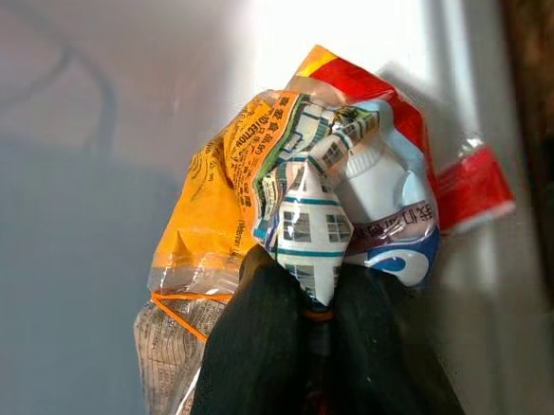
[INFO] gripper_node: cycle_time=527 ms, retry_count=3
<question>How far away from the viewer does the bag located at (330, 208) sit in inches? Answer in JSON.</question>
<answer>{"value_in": 2.8}</answer>
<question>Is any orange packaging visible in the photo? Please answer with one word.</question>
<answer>Yes</answer>
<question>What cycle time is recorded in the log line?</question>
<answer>The recorded cycle time is 527 ms.</answer>
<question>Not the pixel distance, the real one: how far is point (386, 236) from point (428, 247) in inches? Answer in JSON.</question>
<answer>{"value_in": 0.3}</answer>
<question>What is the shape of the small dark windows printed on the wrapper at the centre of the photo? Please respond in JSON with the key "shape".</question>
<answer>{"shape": "rectangular"}</answer>
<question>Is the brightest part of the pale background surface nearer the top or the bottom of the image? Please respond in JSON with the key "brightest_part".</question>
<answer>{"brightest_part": "top"}</answer>
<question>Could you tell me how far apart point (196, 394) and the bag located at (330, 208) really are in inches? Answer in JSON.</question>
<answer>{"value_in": 1.5}</answer>
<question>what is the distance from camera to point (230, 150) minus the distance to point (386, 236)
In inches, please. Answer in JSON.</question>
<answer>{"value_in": 1.4}</answer>
